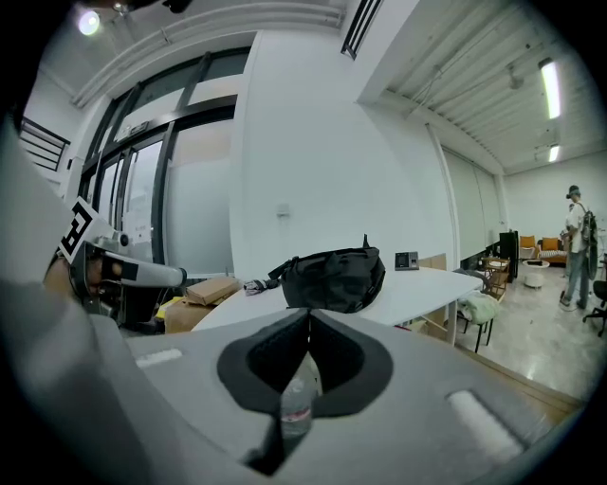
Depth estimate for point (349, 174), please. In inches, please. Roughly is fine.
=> 43 inches.
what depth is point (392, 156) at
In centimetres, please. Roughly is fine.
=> 117 centimetres.
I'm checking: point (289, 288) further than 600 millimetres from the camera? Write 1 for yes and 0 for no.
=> 0
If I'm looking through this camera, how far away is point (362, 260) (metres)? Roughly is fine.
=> 0.48 metres.
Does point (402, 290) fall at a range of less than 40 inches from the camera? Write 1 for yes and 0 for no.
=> 1
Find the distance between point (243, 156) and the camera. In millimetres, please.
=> 971 millimetres.
